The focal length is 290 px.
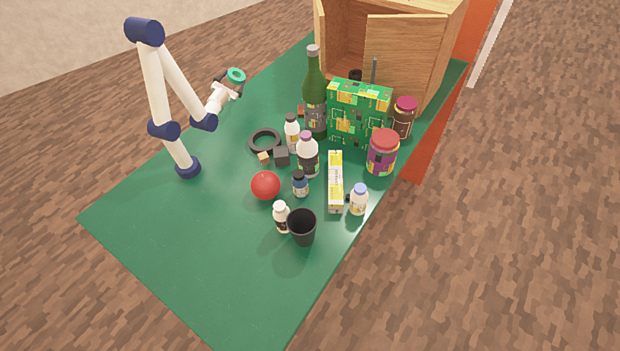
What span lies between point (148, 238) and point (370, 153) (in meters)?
0.638

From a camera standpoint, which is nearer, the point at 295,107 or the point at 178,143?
the point at 178,143

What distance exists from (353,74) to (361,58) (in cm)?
12.4

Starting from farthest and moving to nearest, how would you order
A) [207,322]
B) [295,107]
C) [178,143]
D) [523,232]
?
[523,232], [295,107], [178,143], [207,322]

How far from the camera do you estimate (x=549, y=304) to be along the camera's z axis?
1399 mm

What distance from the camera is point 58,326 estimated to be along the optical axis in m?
1.467

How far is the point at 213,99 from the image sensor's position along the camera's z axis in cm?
88.4

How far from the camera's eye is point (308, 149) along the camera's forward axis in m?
0.779

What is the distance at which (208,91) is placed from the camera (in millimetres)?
2546

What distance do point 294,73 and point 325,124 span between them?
0.390 m

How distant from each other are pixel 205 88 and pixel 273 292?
2309 millimetres

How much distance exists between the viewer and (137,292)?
1.547m

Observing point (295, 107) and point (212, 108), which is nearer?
point (212, 108)

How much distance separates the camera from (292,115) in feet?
2.727

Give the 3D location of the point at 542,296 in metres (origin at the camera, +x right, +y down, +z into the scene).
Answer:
(1.124, 0.584, 1.422)

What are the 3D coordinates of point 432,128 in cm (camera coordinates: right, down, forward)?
(61.8, -23.8, 148.5)

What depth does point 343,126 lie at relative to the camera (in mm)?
882
